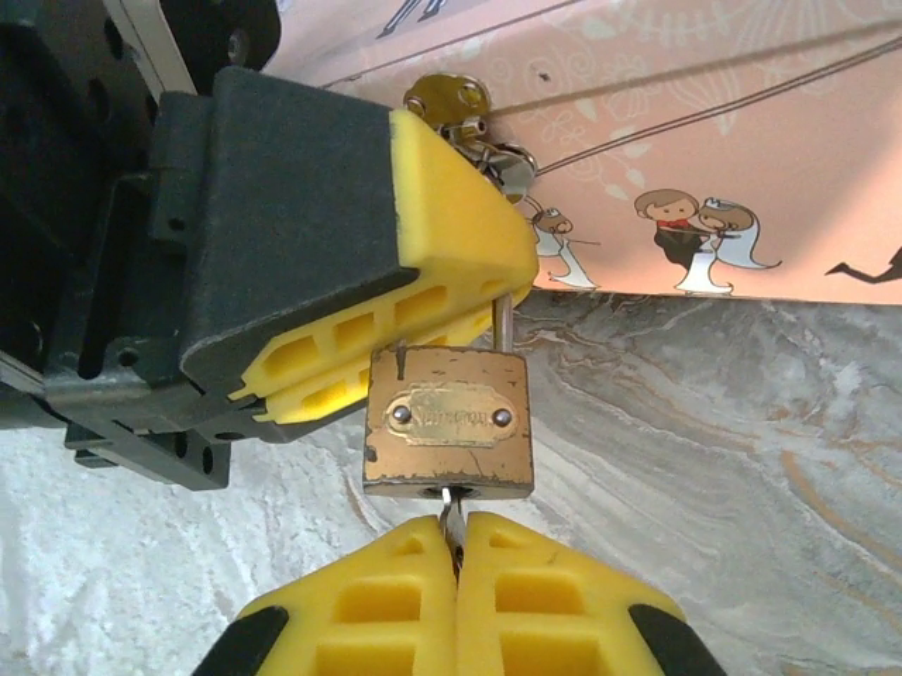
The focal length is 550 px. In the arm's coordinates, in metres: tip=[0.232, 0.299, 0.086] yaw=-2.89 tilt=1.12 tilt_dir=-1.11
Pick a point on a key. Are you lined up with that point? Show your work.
Key: at (448, 511)
Going straight down, the gripper lands at: (565, 612)
Gap right in the image ≈ 0.002 m
Gap up in the image ≈ 0.004 m
Image right, in the arm's axes = (cos(yaw), sin(yaw)) = (cos(-2.89), sin(-2.89)) = (-0.969, -0.249)
Image up, in the arm's axes = (-sin(yaw), cos(yaw)) = (0.249, -0.969)
Move = gap right · image right + gap up · image up = 0.002 · (-0.969, -0.249) + 0.004 · (0.249, -0.969) = (-0.001, -0.004) m
New position = tip + move = (0.232, 0.299) + (-0.001, -0.004) = (0.231, 0.295) m
Length of the move = √((-0.001)² + (-0.004)²) = 0.004 m
Lined up (within 0.02 m)? 0.004 < 0.02, so yes
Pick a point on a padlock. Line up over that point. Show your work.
Padlock: at (448, 423)
Going straight down, the gripper lands at: (565, 612)
Gap right in the image ≈ 0.005 m (measured parallel to the ground, though from here the point appears left of the landing spot)
Gap up in the image ≈ 0.015 m
Image right, in the arm's axes = (cos(yaw), sin(yaw)) = (cos(-2.89), sin(-2.89)) = (-0.969, -0.249)
Image up, in the arm's axes = (-sin(yaw), cos(yaw)) = (0.249, -0.969)
Move = gap right · image right + gap up · image up = 0.005 · (-0.969, -0.249) + 0.015 · (0.249, -0.969) = (-0.001, -0.016) m
New position = tip + move = (0.232, 0.299) + (-0.001, -0.016) = (0.231, 0.283) m
Length of the move = √((-0.001)² + (-0.016)²) = 0.016 m
Lined up before the move (within 0.02 m)? 0.016 < 0.02, so yes
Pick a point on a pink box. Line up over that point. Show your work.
Pink box: at (705, 127)
Going straight down, the gripper lands at: (565, 612)
Gap right in the image ≈ 0.057 m
Gap up in the image ≈ 0.062 m
Image right, in the arm's axes = (cos(yaw), sin(yaw)) = (cos(-2.89), sin(-2.89)) = (-0.969, -0.249)
Image up, in the arm's axes = (-sin(yaw), cos(yaw)) = (0.249, -0.969)
Move = gap right · image right + gap up · image up = 0.057 · (-0.969, -0.249) + 0.062 · (0.249, -0.969) = (-0.040, -0.074) m
New position = tip + move = (0.232, 0.299) + (-0.040, -0.074) = (0.192, 0.225) m
Length of the move = √((-0.040)² + (-0.074)²) = 0.084 m
Lined up before the move (within 0.02 m)? 0.084 ≥ 0.02, so no
